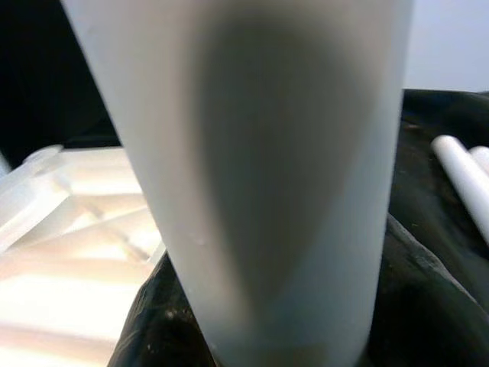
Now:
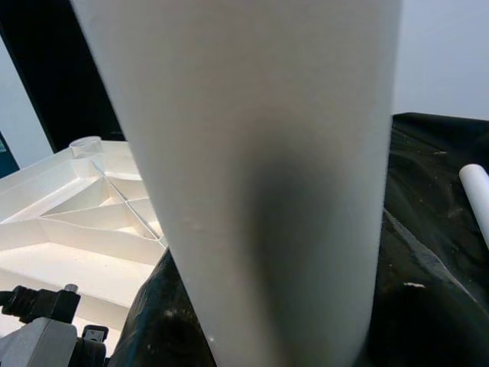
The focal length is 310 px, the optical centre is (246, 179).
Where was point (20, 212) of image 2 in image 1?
out of view
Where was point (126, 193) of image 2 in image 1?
[99, 208]
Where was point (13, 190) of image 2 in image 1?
out of view
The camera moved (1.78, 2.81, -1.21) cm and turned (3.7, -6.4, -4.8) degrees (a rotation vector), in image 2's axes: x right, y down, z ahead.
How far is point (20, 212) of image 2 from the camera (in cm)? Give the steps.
In image 1: out of view, so can't triangulate
Estimated depth ≈ 36.5 cm
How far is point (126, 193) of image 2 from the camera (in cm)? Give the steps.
In image 1: (99, 208)
Lens distortion: small
With the camera's turn undone = (99, 208) rotated by (-3.7, 6.4, 4.8) degrees = (136, 216)
Shift in y = 216 − 193 = 23 px
Pixels from centre = 216 − 179 = 37 px
Depth = (focal length × move down − pixels from centre × move ahead) ÷ shift = (310 × 2.81 − 37 × (-1.21)) ÷ 23 = (871.1 − (-44.77)) ÷ 23 = 915.87 ÷ 23 = 39.8 cm
